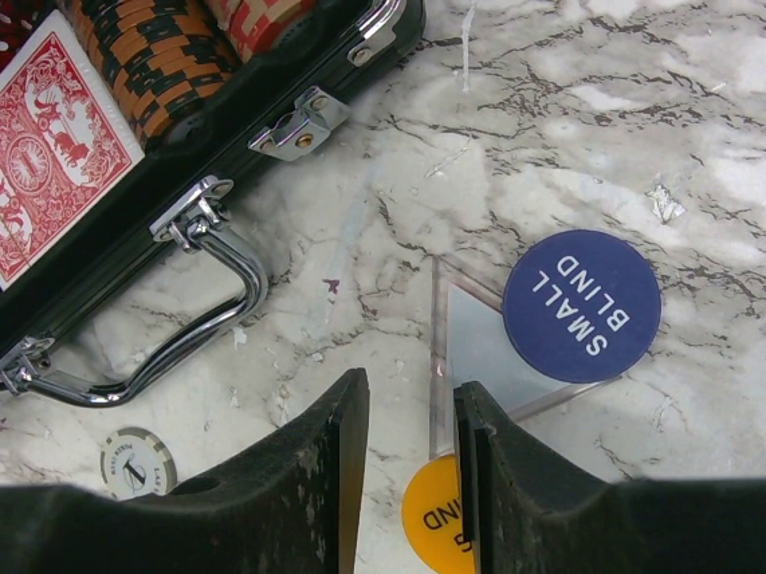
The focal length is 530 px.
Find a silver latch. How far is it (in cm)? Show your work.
Location: (302, 130)
Edges: (270, 155), (335, 98)
Apparent span = sqrt((335 - 270)**2 + (155 - 98)**2) = 86 px
Actual span ~ 2.7 cm
Depth = focal length * actual span / apparent span = 530 * 2.7 / 86 = 16.6 cm
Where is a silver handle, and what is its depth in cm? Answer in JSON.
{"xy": [195, 221], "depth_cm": 16.9}
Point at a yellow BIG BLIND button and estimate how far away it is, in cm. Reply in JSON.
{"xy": [431, 502], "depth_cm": 19.2}
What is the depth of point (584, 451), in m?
0.177
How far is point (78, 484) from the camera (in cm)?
24.9
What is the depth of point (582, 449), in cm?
17.7
